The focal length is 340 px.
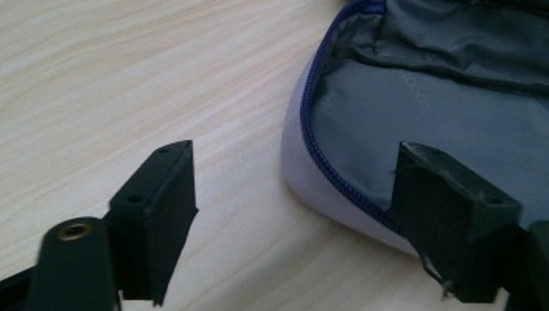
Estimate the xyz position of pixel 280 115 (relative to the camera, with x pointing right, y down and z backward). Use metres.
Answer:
(0.003, -0.021, -0.180)

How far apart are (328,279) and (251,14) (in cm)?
16.1

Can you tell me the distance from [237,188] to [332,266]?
0.055 meters

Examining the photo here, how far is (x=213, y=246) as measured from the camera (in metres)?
0.148

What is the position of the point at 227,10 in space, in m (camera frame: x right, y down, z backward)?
(-0.030, -0.093, -0.214)

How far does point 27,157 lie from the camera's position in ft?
0.550

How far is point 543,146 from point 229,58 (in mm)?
174

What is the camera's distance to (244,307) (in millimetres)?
138

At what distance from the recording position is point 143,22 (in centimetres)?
20.8

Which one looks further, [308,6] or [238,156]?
[308,6]

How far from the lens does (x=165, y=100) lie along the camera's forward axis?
183mm

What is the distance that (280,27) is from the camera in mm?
208

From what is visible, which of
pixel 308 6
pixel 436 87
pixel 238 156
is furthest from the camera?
pixel 308 6

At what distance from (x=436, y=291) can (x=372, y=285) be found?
26 mm

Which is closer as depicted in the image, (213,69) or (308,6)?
(213,69)

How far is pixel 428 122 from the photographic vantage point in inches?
7.05

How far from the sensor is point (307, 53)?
0.646ft

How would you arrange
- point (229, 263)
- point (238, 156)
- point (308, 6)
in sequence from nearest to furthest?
1. point (229, 263)
2. point (238, 156)
3. point (308, 6)

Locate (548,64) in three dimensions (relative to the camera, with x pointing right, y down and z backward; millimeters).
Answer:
(156, -52, -193)

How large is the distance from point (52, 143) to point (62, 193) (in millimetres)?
31

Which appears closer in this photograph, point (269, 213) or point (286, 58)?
point (269, 213)

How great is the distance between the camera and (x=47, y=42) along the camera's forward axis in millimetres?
201
